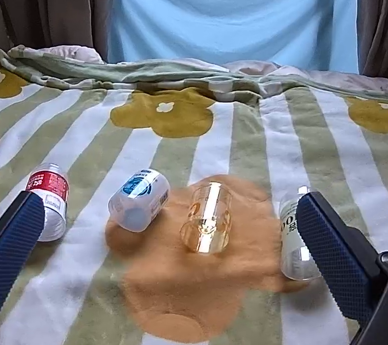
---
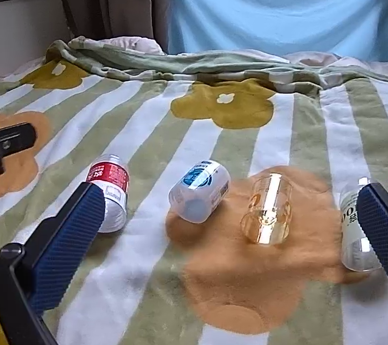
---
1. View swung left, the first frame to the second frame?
yes
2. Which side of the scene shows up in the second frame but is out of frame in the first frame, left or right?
left
